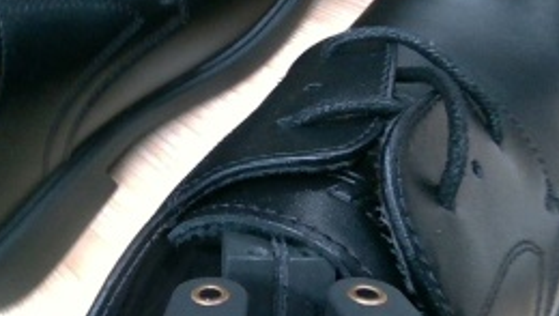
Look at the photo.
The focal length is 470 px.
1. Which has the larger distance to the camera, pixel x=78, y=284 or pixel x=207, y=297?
pixel x=78, y=284
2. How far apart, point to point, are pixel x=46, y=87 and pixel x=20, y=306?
10.5 centimetres
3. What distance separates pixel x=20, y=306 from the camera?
19.1 centimetres
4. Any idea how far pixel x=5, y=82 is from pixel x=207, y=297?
11.0 centimetres
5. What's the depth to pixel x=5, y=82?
13.9 centimetres
